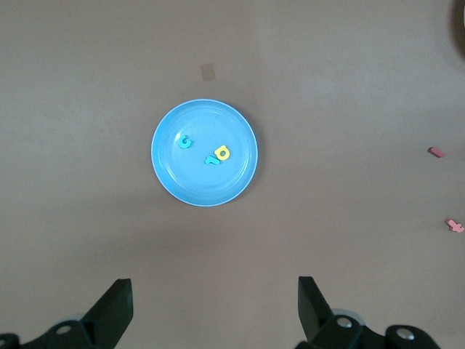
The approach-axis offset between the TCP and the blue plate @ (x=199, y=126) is 37.6 centimeters.
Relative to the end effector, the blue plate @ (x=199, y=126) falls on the left.
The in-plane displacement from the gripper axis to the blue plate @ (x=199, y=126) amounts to 5.6 centimeters left and 12.5 centimeters up.
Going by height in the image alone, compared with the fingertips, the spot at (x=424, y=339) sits lower.
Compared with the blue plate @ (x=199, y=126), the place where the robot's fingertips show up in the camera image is lower.
